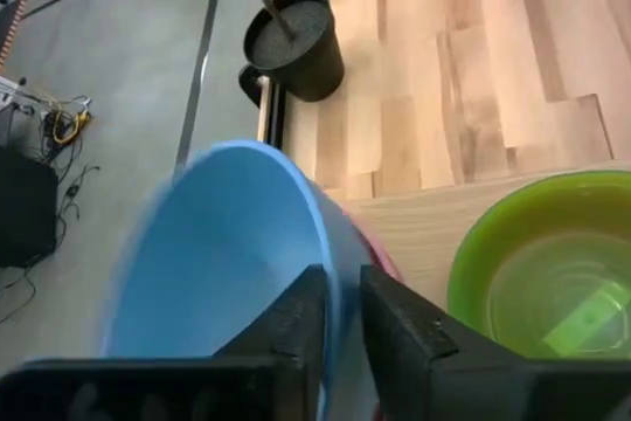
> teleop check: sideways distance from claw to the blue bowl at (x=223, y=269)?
Left: 2.1 in.
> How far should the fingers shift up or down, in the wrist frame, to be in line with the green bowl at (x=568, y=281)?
Down: 1.7 in.
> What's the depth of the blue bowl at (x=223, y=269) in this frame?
7.7 in.
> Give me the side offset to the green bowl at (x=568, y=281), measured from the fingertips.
Right: 4.8 in.
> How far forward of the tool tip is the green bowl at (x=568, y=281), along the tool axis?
2.9 in.
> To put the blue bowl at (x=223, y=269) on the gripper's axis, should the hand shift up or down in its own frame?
Down.
